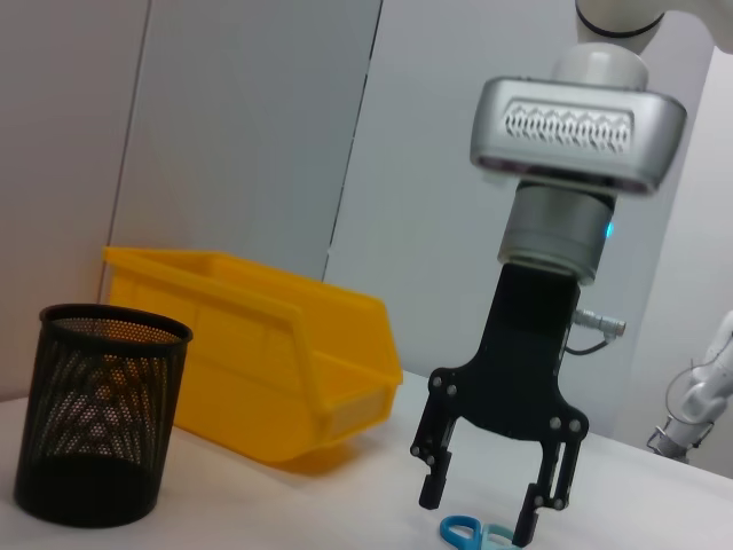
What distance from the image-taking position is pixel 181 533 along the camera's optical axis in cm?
39.0

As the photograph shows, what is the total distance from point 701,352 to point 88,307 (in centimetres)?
213.8

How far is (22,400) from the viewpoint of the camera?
0.525 meters

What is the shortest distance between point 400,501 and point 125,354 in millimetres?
234

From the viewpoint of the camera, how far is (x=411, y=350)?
2.995 feet

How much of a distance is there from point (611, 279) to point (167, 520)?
0.601m

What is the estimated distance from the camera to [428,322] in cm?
90.4

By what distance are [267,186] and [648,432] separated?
6.105 feet

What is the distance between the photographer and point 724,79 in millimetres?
2114

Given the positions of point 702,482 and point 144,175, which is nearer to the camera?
point 144,175

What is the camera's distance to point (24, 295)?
0.517 meters

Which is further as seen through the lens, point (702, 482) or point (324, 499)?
point (702, 482)

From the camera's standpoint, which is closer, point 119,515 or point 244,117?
point 119,515

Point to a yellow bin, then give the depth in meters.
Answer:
[245,350], 0.497 meters

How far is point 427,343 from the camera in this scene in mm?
905

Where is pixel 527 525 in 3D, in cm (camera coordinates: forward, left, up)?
(41.5, -9.9, -14.6)

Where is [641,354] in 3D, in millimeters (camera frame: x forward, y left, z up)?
(2218, -892, -243)

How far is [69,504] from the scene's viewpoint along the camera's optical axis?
14.59 inches
